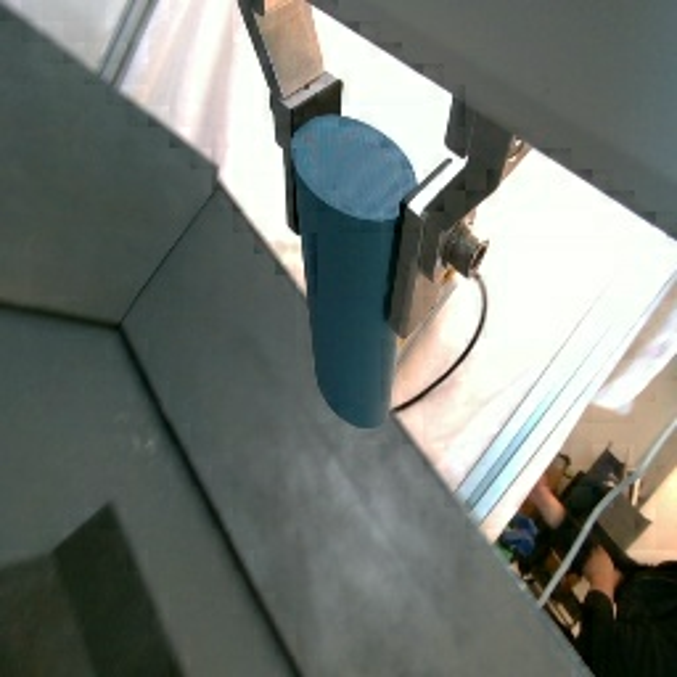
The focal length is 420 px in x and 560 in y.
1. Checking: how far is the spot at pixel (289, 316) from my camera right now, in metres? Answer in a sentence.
The spot at pixel (289, 316) has a depth from the camera of 0.512 m.
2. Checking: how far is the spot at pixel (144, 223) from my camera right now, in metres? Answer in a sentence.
The spot at pixel (144, 223) has a depth from the camera of 0.504 m.
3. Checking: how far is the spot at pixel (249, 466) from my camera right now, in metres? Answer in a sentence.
The spot at pixel (249, 466) has a depth from the camera of 0.419 m.
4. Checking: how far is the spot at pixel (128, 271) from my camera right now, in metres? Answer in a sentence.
The spot at pixel (128, 271) has a depth from the camera of 0.488 m.
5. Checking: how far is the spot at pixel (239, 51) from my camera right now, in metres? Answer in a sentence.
The spot at pixel (239, 51) has a depth from the camera of 0.762 m.
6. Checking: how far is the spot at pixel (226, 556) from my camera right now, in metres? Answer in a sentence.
The spot at pixel (226, 556) has a depth from the camera of 0.381 m.
